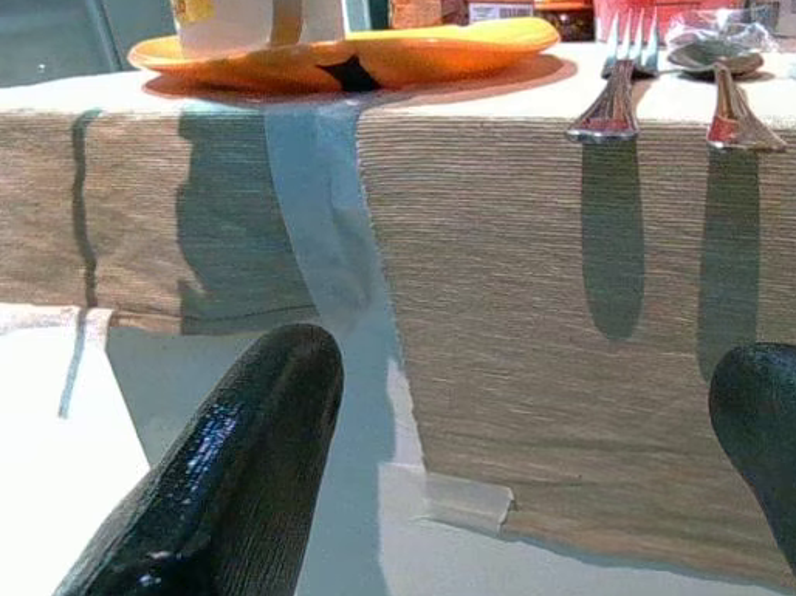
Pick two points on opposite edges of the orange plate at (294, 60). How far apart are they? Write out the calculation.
Real size ≈ 18.1 cm
Endpoints: (148, 68), (545, 48)
Size in pixels = √((545 - 148)² + (68 - 48)²) = 398 px
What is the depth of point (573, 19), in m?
0.54
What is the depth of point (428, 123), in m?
0.22
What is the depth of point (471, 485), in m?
0.32
